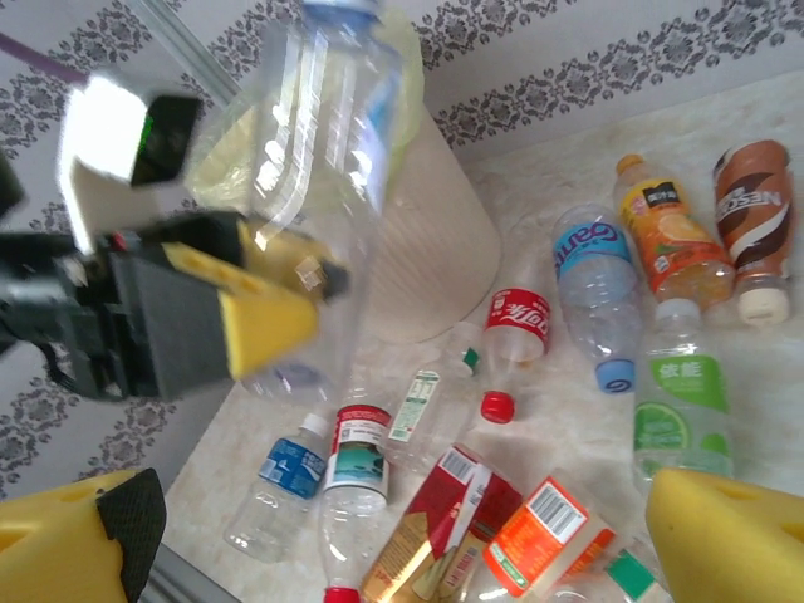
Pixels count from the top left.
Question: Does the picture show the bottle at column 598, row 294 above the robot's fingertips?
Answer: Yes.

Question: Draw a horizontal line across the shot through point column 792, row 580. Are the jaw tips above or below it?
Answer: Above.

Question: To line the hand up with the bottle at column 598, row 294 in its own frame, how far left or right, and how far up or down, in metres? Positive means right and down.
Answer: 0.173, 0.107

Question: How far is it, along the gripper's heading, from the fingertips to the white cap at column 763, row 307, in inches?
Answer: 10.3

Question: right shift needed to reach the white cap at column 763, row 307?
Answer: Yes.

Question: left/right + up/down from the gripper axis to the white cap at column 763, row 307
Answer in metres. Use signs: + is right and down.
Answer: 0.273, 0.088

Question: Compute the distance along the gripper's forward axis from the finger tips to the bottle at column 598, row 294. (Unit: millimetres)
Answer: 326

